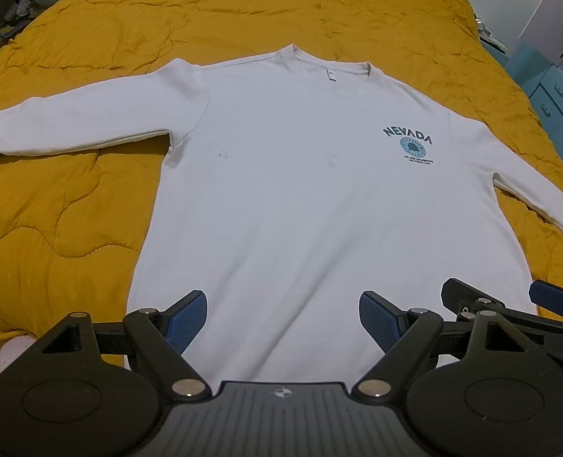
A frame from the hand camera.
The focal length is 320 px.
Operator: So which is further, the spot at pixel (268, 129) or the spot at pixel (168, 45)?
Robot: the spot at pixel (168, 45)
Operator: How far away from the viewer does the spot at pixel (476, 71) sit, in inches?
Robot: 32.1in
Operator: I'm trying to figure out if the spot at pixel (292, 16) or the spot at pixel (54, 65) is closer to the camera. Which?
Robot: the spot at pixel (54, 65)
